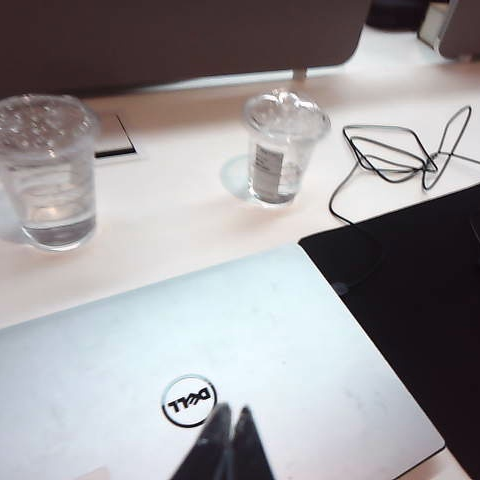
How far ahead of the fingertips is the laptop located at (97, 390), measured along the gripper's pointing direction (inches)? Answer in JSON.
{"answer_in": 6.8}
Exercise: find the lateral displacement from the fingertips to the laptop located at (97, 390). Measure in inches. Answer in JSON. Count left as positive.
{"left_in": 4.9}
